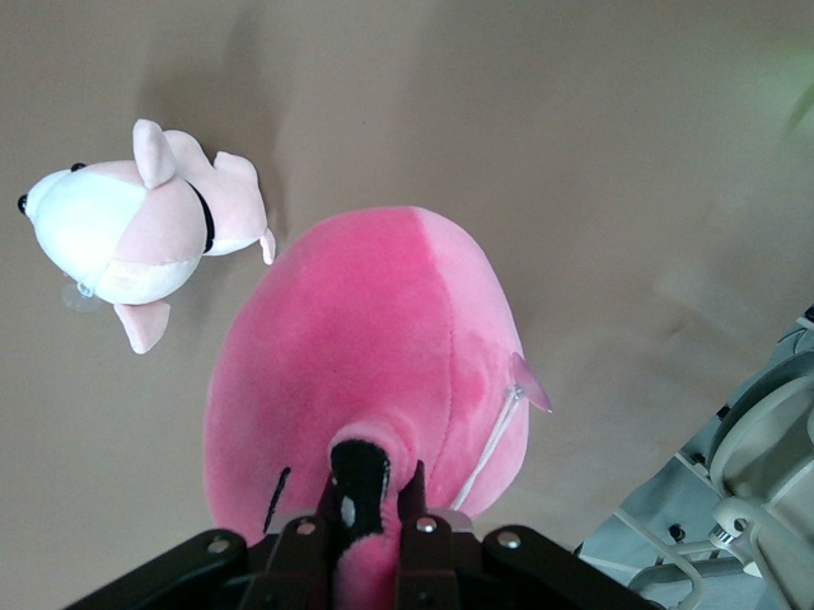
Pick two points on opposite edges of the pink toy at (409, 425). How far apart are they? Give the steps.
Physical size ≈ 13.1 cm
Endpoints: (243, 309), (502, 491)
Size in pixels = sqrt((502 - 243)^2 + (491 - 309)^2) = 317 px
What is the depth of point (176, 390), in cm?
59.1
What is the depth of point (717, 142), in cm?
51.5
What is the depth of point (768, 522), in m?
1.068
